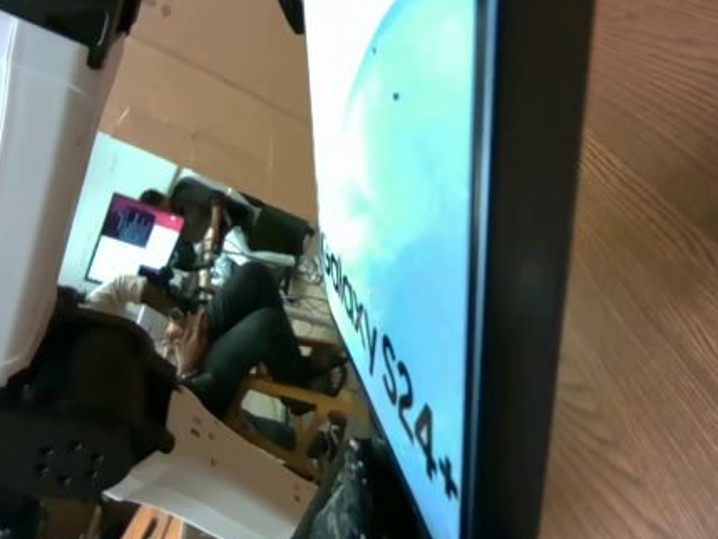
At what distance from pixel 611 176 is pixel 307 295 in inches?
126.59

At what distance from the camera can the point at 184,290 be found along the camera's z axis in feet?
7.87

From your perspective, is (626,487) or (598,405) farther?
(598,405)

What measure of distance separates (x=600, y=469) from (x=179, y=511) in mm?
318

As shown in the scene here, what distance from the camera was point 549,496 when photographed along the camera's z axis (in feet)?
1.51

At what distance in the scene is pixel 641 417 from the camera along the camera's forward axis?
1.324 ft

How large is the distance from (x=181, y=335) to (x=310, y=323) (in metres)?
1.21

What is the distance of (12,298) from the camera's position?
0.883 feet

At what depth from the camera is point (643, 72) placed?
0.52 m

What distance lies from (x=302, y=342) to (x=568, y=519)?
2.01 m

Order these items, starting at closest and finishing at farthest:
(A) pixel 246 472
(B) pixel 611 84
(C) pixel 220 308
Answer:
(A) pixel 246 472 → (B) pixel 611 84 → (C) pixel 220 308

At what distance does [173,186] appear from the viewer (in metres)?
3.81

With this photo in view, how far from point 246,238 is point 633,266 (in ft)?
11.15

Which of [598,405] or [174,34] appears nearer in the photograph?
[598,405]

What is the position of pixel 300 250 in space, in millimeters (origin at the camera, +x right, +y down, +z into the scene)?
(-392, -131, 3782)

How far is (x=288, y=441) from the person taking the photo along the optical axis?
222.6 centimetres

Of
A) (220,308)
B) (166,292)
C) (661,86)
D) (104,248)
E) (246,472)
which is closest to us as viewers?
(246,472)

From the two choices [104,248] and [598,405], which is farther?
[104,248]

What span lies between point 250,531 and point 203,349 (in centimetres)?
160.9

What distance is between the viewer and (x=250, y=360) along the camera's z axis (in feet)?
6.13

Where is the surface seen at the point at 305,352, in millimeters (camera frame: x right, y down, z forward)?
(-225, 359, 2378)

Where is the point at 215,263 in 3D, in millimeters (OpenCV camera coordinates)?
(-707, -29, 2769)

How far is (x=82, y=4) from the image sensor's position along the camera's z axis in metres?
0.22
